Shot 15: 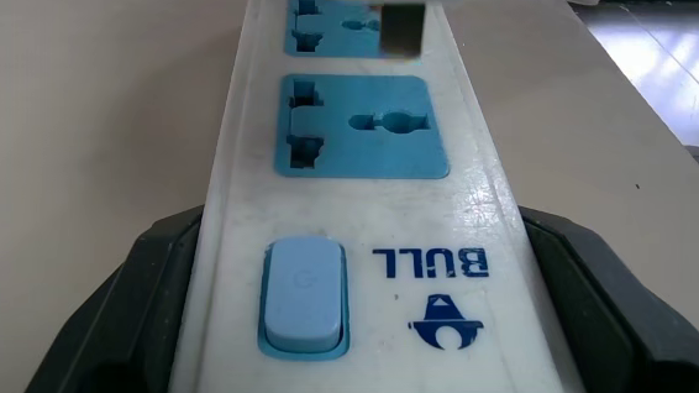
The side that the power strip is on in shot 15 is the right.
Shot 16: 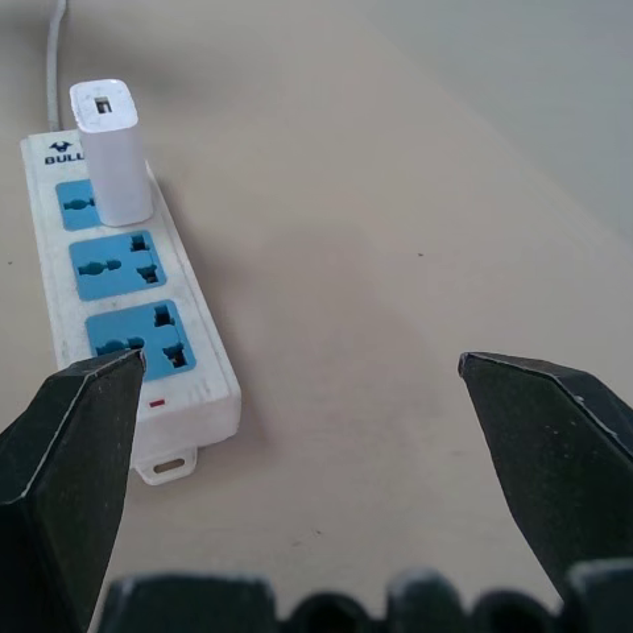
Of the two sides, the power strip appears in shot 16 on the left.
